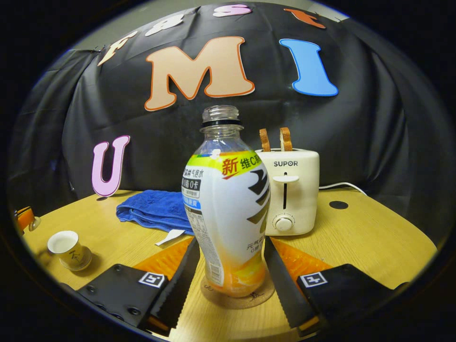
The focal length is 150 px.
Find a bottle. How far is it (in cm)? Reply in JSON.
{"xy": [225, 179], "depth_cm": 7.3}
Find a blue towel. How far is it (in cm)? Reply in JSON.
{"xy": [153, 208], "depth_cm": 27.9}
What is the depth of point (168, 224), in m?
0.23
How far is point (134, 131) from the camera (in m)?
0.44
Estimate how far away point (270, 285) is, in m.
0.11
